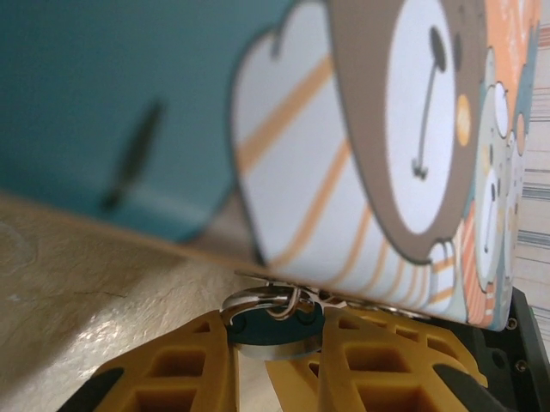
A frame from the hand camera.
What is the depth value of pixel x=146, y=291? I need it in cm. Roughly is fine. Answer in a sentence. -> Relative to the camera, pixel x=146, y=291 sits at a depth of 11 centimetres.
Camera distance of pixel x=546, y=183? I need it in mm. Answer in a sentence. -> Pixel x=546, y=183 appears at a camera distance of 499 millimetres.
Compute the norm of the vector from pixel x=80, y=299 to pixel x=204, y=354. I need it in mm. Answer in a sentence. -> The real-world distance between pixel x=80, y=299 and pixel x=204, y=354 is approximately 45 millimetres.
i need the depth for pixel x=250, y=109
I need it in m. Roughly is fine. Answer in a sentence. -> The camera sees pixel x=250, y=109 at a depth of 0.04 metres.
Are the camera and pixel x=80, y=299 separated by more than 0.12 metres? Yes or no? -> no
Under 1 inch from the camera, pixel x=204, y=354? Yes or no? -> no
